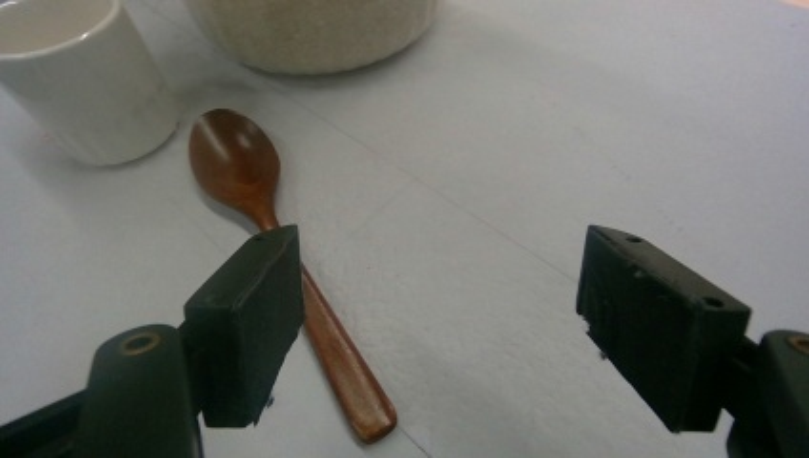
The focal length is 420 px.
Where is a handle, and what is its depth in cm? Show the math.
Pixel: (369, 409)
Edges: (322, 366), (354, 345)
Size in pixels = √((354 - 322)² + (366 - 345)²) = 38 px
Physical size ≈ 1.4 cm
Depth = focal length × physical size / size in pixels = 420 × 1.4 / 38 = 15.5 cm
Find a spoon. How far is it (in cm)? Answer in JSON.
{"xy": [231, 149], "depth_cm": 20.1}
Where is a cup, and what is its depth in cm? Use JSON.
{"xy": [79, 75], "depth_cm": 18.1}
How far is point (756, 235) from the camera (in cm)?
19.0
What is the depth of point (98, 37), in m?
0.179
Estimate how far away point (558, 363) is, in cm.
16.0
